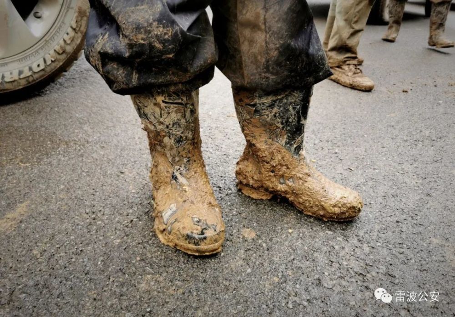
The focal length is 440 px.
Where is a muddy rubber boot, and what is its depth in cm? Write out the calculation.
Location: (180, 174)
Opposite edges: (161, 91), (198, 254)
Span in pixels = sqrt((198 - 161)**2 + (254 - 91)**2) = 167 px
Real span ~ 31.5 cm
Depth = focal length * real span / span in pixels = 440 * 31.5 / 167 = 83.0 cm
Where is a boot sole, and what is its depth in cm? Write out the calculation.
Location: (270, 194)
Opposite edges: (237, 185), (350, 220)
Span in pixels = sqrt((350 - 237)**2 + (220 - 185)**2) = 118 px
Real span ~ 25.4 cm
Depth = focal length * real span / span in pixels = 440 * 25.4 / 118 = 94.7 cm
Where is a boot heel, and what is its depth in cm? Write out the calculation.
Location: (254, 192)
Opposite edges: (237, 186), (271, 197)
Span in pixels = sqrt((271 - 237)**2 + (197 - 186)**2) = 36 px
Real span ~ 7.6 cm
Depth = focal length * real span / span in pixels = 440 * 7.6 / 36 = 92.9 cm
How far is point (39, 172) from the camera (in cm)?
104.4
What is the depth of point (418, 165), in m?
1.08
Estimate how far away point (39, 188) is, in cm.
98.5
